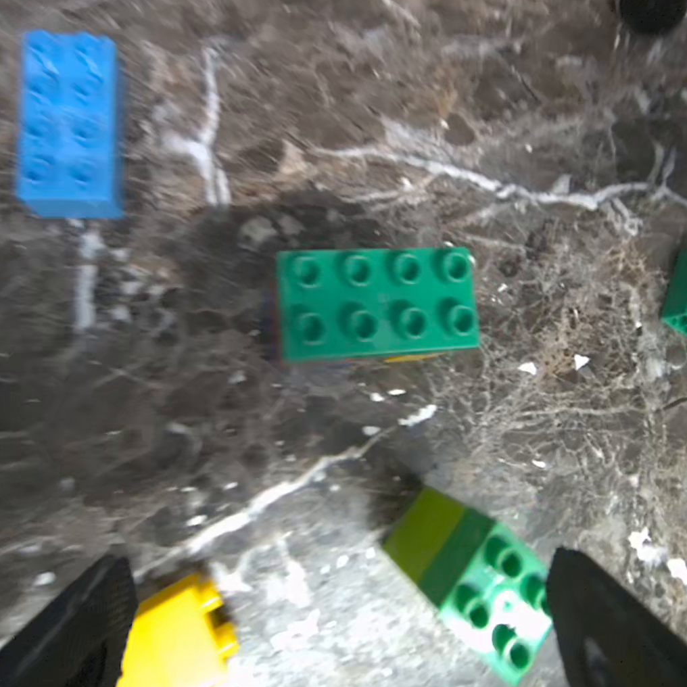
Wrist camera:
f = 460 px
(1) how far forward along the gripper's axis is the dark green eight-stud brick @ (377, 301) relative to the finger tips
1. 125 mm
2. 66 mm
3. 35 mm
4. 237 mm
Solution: 2
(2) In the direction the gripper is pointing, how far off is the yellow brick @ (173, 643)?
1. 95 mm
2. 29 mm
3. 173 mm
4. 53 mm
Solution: 2
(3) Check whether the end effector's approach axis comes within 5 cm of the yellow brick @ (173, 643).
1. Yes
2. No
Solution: 2
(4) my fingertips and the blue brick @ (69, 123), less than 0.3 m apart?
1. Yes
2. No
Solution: 1
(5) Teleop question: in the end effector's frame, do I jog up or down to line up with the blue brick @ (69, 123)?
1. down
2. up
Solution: 2
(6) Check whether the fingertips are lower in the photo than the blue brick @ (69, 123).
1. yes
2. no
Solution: 1
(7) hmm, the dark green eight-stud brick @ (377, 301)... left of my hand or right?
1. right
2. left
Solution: 1
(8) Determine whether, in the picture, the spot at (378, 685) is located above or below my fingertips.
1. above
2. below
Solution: 2
